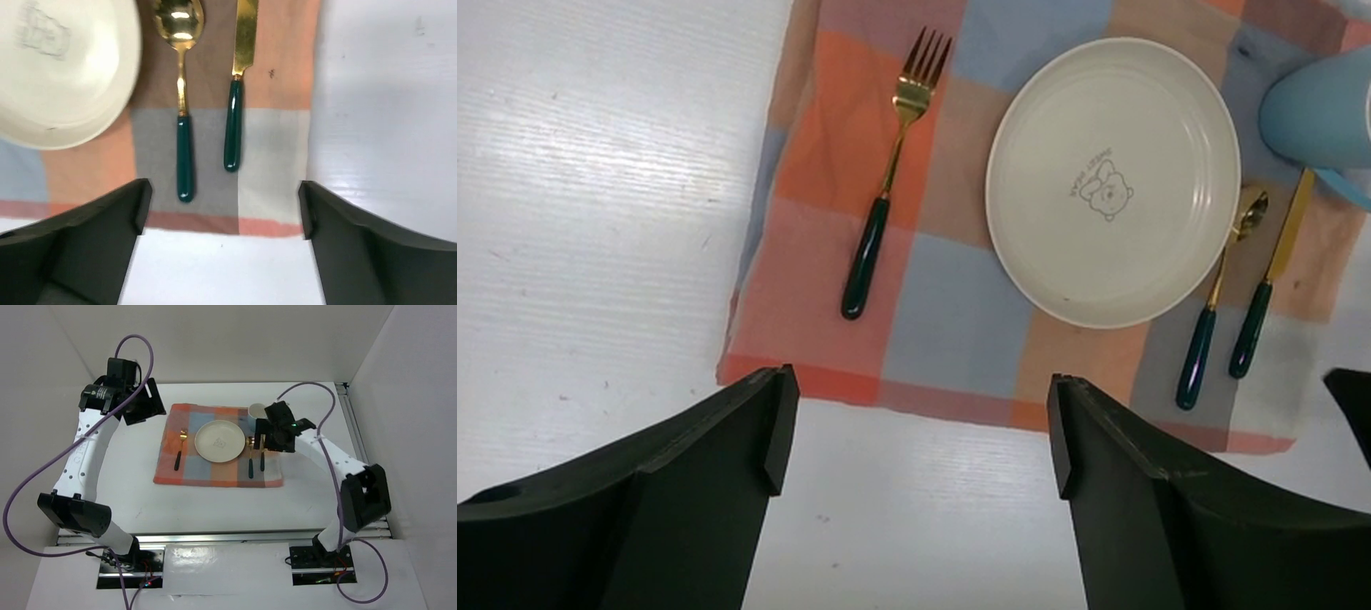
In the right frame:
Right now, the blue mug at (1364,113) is 38.4 cm from the gripper tips.
